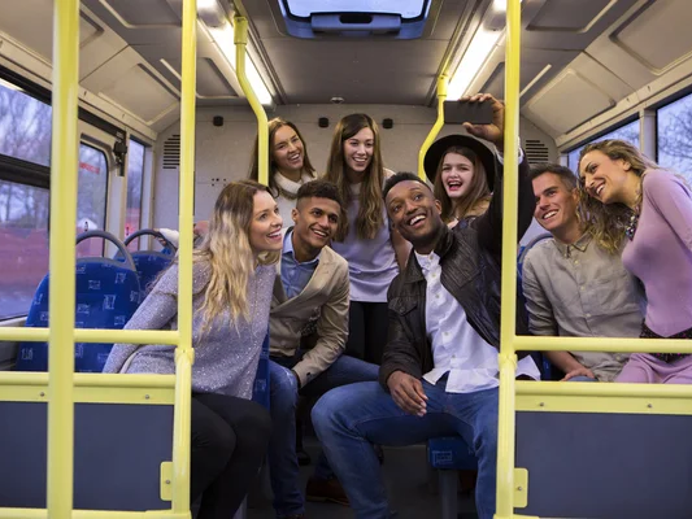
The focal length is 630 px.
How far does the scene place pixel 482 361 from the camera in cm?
228

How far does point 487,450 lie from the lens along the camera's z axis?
1982 millimetres

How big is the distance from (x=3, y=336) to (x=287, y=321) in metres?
1.37

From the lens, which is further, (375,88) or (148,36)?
(375,88)

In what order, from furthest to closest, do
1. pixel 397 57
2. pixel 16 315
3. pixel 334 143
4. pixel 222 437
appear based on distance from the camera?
1. pixel 397 57
2. pixel 16 315
3. pixel 334 143
4. pixel 222 437

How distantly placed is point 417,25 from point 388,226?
111 centimetres

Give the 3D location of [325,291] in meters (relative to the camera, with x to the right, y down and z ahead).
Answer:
(-0.09, 0.14, 2.81)

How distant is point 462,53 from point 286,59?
121 centimetres

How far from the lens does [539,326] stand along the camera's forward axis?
2616 mm

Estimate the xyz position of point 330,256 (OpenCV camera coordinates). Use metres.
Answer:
(-0.07, -0.01, 2.88)

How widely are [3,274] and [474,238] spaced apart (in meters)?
2.74

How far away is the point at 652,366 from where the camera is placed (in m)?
2.15

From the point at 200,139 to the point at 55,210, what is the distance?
16.8ft

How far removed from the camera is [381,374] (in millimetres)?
2357

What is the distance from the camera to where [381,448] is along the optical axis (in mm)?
3391

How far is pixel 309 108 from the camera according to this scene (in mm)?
5867

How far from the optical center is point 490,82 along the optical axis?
212 inches

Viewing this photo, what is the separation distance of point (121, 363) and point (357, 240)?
1412 mm

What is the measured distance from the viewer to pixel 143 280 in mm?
3977

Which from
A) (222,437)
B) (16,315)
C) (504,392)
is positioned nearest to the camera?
(504,392)

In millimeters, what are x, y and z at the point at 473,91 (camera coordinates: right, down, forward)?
(1114, -1473, 5555)

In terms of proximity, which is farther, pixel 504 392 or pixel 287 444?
pixel 287 444

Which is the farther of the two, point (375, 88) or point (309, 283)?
point (375, 88)
